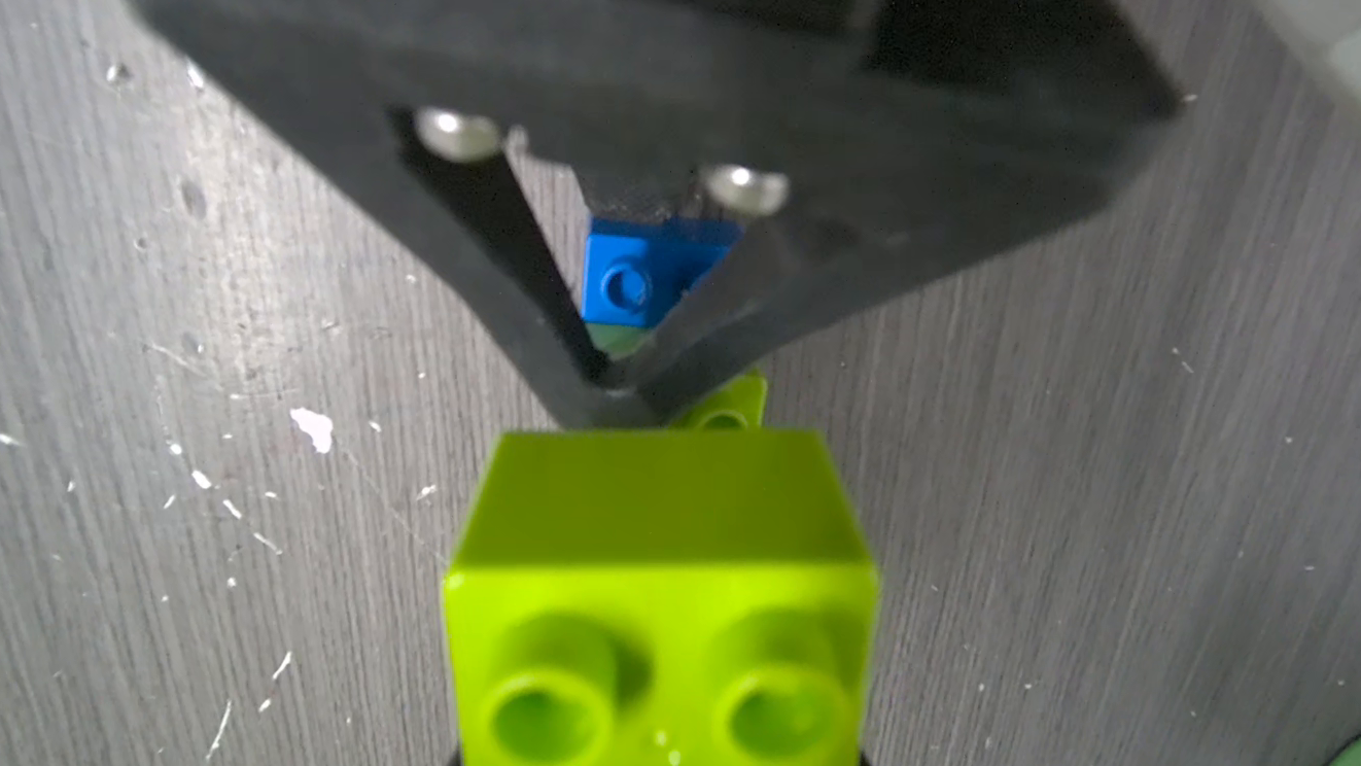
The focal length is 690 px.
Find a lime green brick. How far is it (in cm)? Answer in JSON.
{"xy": [662, 581], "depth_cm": 5.7}
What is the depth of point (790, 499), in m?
0.065
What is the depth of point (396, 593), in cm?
16.8
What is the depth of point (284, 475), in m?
0.155
